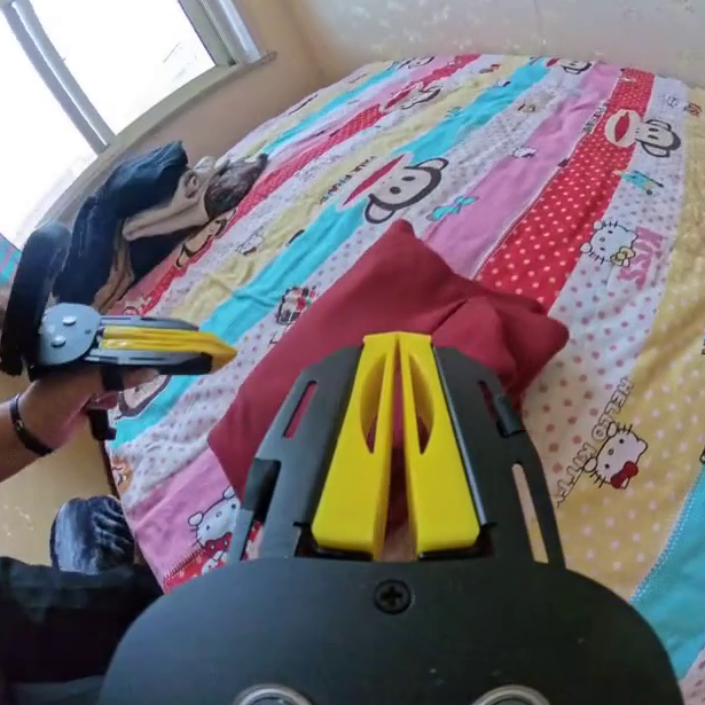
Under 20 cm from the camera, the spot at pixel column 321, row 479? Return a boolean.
true
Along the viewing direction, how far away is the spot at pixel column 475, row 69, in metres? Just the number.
0.760
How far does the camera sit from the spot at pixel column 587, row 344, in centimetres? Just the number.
25.9
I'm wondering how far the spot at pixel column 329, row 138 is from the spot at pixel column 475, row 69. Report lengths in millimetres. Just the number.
575
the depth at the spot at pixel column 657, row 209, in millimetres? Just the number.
287
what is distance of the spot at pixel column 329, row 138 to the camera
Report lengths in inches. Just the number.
30.9
